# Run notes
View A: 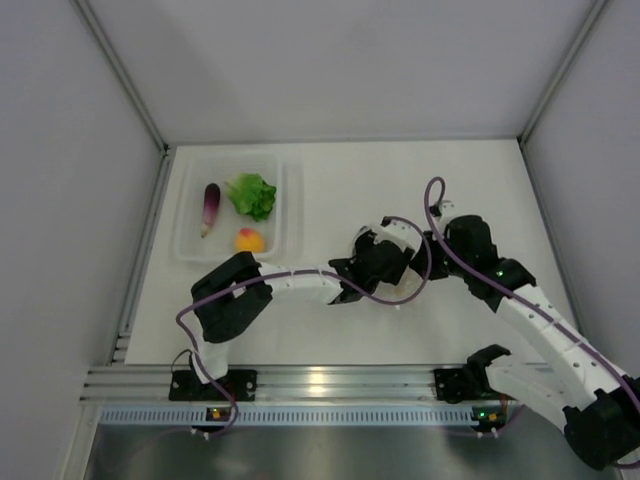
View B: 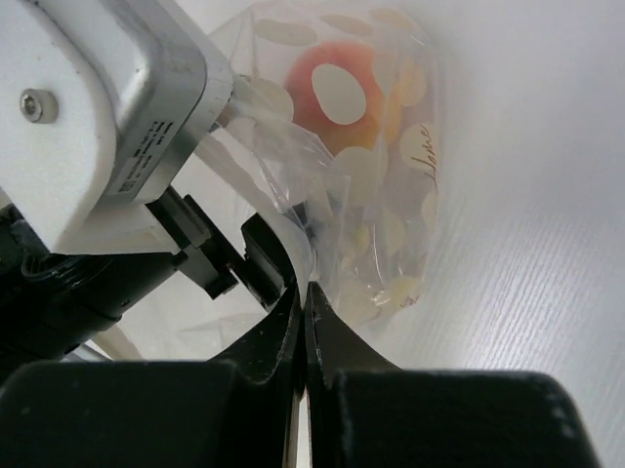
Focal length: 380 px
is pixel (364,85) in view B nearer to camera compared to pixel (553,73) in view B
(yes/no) no
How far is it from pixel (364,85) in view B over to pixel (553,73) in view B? 16cm
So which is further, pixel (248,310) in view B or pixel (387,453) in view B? pixel (248,310) in view B
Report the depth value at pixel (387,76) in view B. 35cm
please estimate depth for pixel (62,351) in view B 14cm
